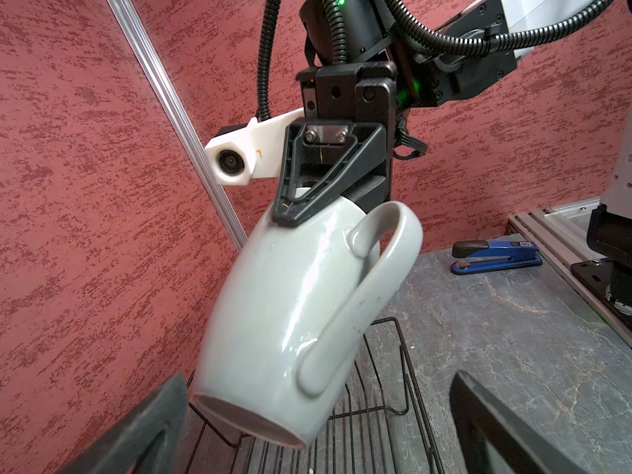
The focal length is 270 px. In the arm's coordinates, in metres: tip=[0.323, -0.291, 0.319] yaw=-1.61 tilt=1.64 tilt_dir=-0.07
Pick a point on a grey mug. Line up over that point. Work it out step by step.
Grey mug: pixel (298, 312)
Spot straight below the gripper: (318, 385)
Gap right in the image ≈ -0.002 m
Gap up in the image ≈ 0.018 m
Image right, in the arm's axes = (cos(yaw), sin(yaw)) = (cos(-1.61), sin(-1.61)) = (-0.039, -0.999)
Image up, in the arm's axes = (-sin(yaw), cos(yaw)) = (0.999, -0.039)
Move = gap right × image right + gap up × image up = -0.002 × (-0.039, -0.999) + 0.018 × (0.999, -0.039) = (0.018, 0.001) m
Goal = tip + move = (0.323, -0.291) + (0.018, 0.001) = (0.341, -0.290) m
Length of the move = √(0.018² + 0.001²) = 0.018 m
Lined up to begin with (within 0.02 m)? 0.018 < 0.02, so yes
